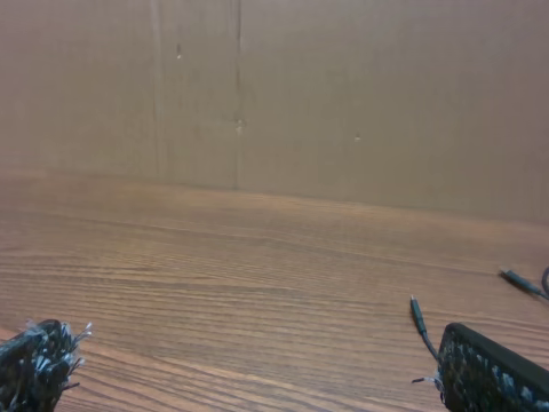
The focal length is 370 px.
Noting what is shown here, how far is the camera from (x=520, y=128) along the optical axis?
1.782ft

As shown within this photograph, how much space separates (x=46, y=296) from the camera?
1.241 ft

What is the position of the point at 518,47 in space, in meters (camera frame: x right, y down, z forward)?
(0.326, -0.212, 0.504)

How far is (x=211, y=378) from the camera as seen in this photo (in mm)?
301

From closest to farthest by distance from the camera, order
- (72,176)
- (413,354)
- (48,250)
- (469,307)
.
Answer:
(413,354), (469,307), (48,250), (72,176)

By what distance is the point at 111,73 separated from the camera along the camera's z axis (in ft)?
2.016

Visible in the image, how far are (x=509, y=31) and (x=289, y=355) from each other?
1.641ft

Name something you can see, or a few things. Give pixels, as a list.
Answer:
- cables (523,283)

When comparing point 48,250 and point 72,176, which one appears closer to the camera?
point 48,250

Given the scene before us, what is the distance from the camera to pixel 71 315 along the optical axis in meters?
0.356

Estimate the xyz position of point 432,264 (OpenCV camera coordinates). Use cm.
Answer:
(19.5, 7.3, 46.6)

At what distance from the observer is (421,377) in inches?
12.31

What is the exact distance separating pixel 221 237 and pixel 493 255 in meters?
0.359

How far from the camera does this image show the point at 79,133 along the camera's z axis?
0.668 meters

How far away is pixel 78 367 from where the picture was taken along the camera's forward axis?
0.989 feet

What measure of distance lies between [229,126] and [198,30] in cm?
15.4

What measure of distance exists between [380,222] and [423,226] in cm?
6.4

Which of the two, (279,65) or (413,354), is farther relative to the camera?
(279,65)
